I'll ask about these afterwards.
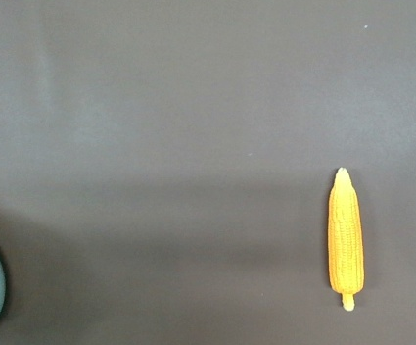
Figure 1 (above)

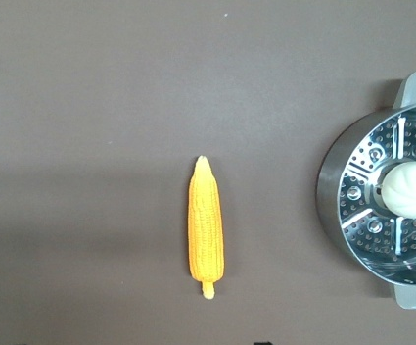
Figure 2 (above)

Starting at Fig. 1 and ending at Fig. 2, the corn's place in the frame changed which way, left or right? left
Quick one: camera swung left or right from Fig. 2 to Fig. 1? left
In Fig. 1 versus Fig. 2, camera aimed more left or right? left
